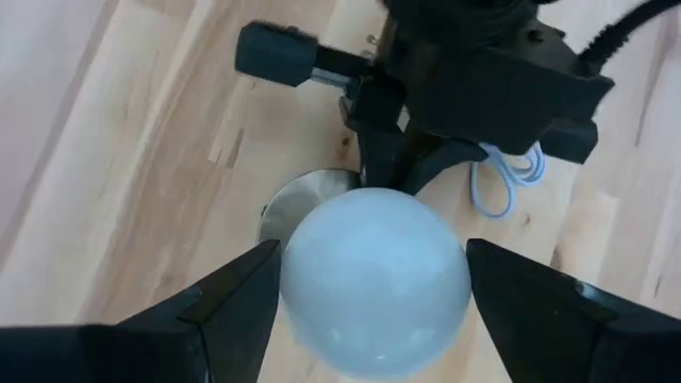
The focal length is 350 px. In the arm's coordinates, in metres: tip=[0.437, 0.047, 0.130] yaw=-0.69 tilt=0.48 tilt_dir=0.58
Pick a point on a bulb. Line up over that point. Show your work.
Bulb: pixel (377, 278)
Going straight down, the gripper lands at: (377, 252)
Error right in the picture ≈ -0.005 m
Error up in the picture ≈ -0.005 m
Picture right, in the arm's axes = (cos(yaw), sin(yaw)) = (cos(-0.69), sin(-0.69)) = (0.771, -0.637)
Picture up, in the arm's axes = (-sin(yaw), cos(yaw)) = (0.637, 0.771)
Move = error right × picture right + error up × picture up = -0.005 × (0.771, -0.637) + (-0.005) × (0.637, 0.771) = (-0.007, -0.001) m
Goal = tip + move = (0.437, 0.047) + (-0.007, -0.001) = (0.430, 0.046) m
Length of the move = √((-0.007)² + (-0.001)²) = 0.007 m
Lined up before the move (within 0.02 m)? 0.007 < 0.02, so yes
